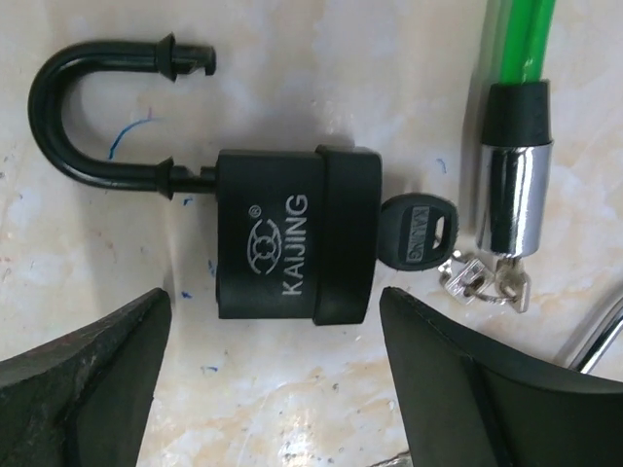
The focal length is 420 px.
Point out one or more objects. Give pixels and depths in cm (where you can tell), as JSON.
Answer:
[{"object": "green cable lock", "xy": [509, 209]}, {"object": "key", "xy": [420, 233], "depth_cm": 13.8}, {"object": "black padlock", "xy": [294, 233], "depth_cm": 12.2}]

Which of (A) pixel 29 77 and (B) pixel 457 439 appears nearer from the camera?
(B) pixel 457 439

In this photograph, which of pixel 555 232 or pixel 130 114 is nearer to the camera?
pixel 130 114

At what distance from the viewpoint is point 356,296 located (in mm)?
132

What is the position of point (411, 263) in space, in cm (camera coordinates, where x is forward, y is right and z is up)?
(14.2, 3.3, -1.0)

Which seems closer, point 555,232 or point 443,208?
point 443,208

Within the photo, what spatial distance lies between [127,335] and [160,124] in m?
0.06

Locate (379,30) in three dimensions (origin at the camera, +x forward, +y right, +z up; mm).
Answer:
(134, 21, 64)

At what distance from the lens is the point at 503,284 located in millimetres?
168

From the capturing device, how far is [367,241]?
0.13 m

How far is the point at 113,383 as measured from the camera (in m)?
0.10

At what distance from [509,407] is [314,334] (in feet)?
0.34

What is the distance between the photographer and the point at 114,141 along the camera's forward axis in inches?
4.98

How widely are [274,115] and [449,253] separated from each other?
0.07 m

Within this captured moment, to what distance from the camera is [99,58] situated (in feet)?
0.37

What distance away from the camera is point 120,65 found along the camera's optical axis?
11.5 centimetres

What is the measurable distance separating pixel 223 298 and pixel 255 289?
10mm

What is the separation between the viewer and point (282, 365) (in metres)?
0.17
